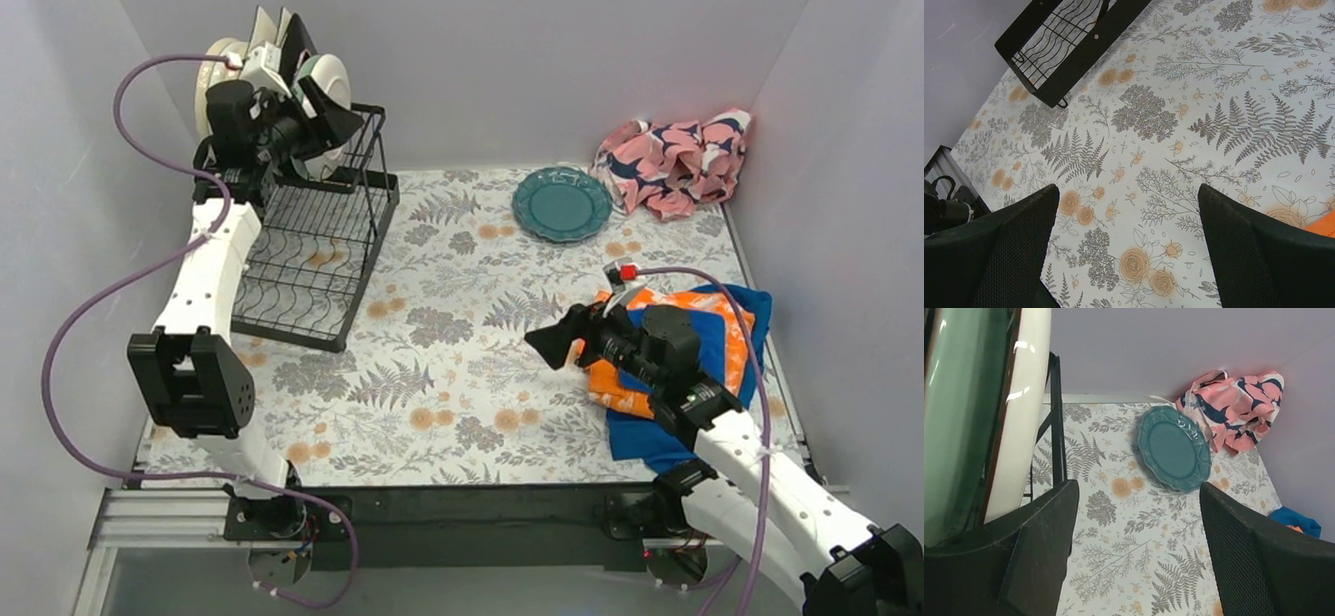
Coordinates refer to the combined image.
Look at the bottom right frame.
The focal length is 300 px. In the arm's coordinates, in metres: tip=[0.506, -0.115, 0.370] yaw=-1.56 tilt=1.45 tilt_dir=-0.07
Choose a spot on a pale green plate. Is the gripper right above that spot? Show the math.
Pale green plate: at (957, 402)
Going straight down, the gripper lands at: (996, 574)
Error right in the picture ≈ -0.085 m
Error up in the picture ≈ 0.010 m
Picture right, in the arm's axes = (cos(yaw), sin(yaw)) = (cos(-1.56), sin(-1.56)) = (0.011, -1.000)
Picture up, in the arm's axes = (-sin(yaw), cos(yaw)) = (1.000, 0.011)
Move = error right × picture right + error up × picture up = -0.085 × (0.011, -1.000) + 0.010 × (1.000, 0.011) = (0.009, 0.085) m
New position = tip + move = (0.506, -0.115) + (0.009, 0.085) = (0.515, -0.030) m
Length of the move = √(0.009² + 0.085²) = 0.085 m
Lined up (within 0.02 m)? 0.085 ≥ 0.02, so no
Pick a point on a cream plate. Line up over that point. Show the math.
Cream plate: at (1028, 379)
Going straight down, the gripper lands at: (996, 574)
Error right in the picture ≈ -0.065 m (measured parallel to the ground, though from here the point appears right of the landing spot)
Error up in the picture ≈ 0.019 m
Picture right, in the arm's axes = (cos(yaw), sin(yaw)) = (cos(-1.56), sin(-1.56)) = (0.011, -1.000)
Picture up, in the arm's axes = (-sin(yaw), cos(yaw)) = (1.000, 0.011)
Move = error right × picture right + error up × picture up = -0.065 × (0.011, -1.000) + 0.019 × (1.000, 0.011) = (0.018, 0.065) m
New position = tip + move = (0.506, -0.115) + (0.018, 0.065) = (0.524, -0.050) m
Length of the move = √(0.018² + 0.065²) = 0.067 m
Already lined up (within 0.02 m)? 0.067 ≥ 0.02, so no
